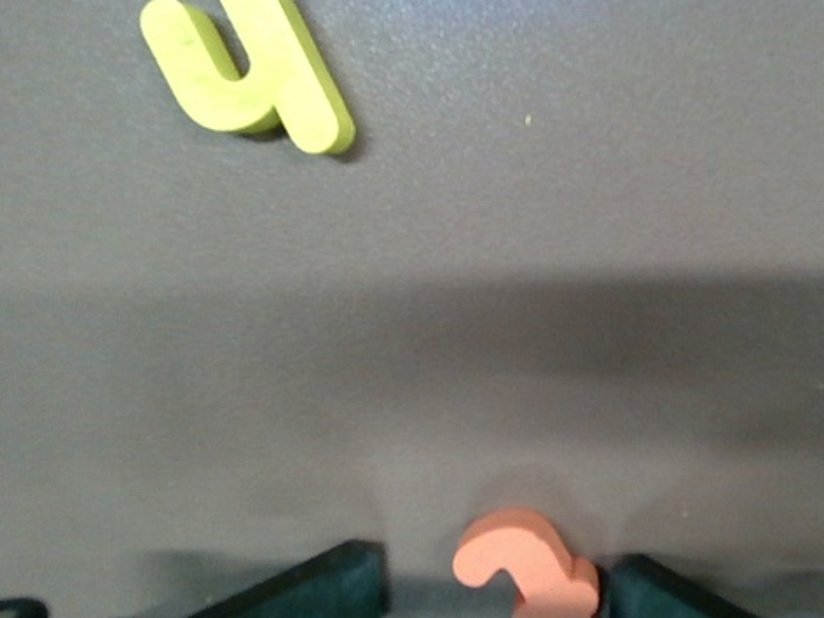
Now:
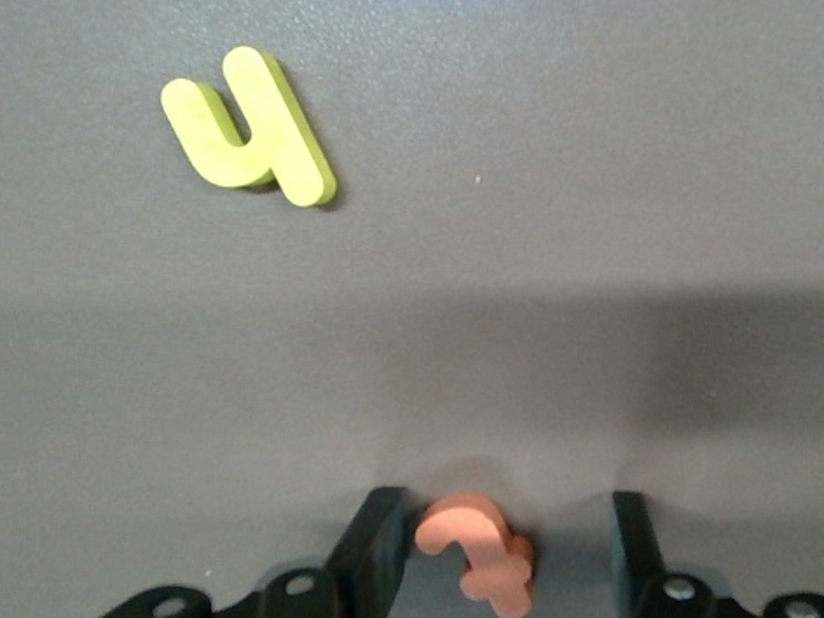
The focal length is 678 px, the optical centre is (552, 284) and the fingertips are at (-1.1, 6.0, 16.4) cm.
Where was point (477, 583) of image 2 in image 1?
out of view
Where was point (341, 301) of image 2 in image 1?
[362, 272]
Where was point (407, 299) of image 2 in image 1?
[442, 270]
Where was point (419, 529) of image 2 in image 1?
[458, 555]
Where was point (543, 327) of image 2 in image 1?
[609, 303]
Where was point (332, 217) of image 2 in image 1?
[350, 170]
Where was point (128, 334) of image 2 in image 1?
[111, 314]
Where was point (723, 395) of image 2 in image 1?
out of view
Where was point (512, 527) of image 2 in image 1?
[572, 548]
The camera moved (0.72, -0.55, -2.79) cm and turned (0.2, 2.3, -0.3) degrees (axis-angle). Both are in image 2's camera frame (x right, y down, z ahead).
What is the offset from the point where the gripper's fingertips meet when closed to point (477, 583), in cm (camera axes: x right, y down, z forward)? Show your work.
In image 1: out of view, so can't triangulate
Depth by eye ≈ 14.8 cm
Right of the camera = (x − centre x) × depth / focal length = (477 − 552) × 14.8 / 678 = -1.6 cm
Down from the camera = (y − centre y) × depth / focal length = (583 − 284) × 14.8 / 678 = 6.5 cm
Offset = (right, down, depth) − fingertips = (-1.6, 6.5, 14.8) − (-1.1, 6.0, 16.4) = (-0.5, 0.5, -1.6) cm
If I closed now, would that point be between the fingertips? yes
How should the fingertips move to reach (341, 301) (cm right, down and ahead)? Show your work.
In image 1: (362, 272)
Lens distortion: small
With the camera's turn undone = (362, 272) rotated by (-0.2, -2.3, 0.3) degrees = (332, 273)
Parallax in y = 273 − 301 = -28 px
Pixels from centre = 273 − 284 = -11 px
Depth = (focal length × move down − pixels from centre × move ahead) / parallax = (678 × (-0.55) − (-11) × (-2.79)) / (-28) = (-372.9 − 30.69) / (-28) = -403.59 / (-28) = 14.4 cm
Right of the camera = (x − centre x) × depth / focal length = (341 − 552) × 14.4 / 678 = -4.5 cm
Down from the camera = (y − centre y) × depth / focal length = (301 − 284) × 14.4 / 678 = 0.4 cm
Offset = (right, down, depth) − fingertips = (-4.5, 0.4, 14.4) − (-1.1, 6.0, 16.4) = (-3.4, -5.6, -2.0) cm
If I closed now, would that point be between the fingertips? no
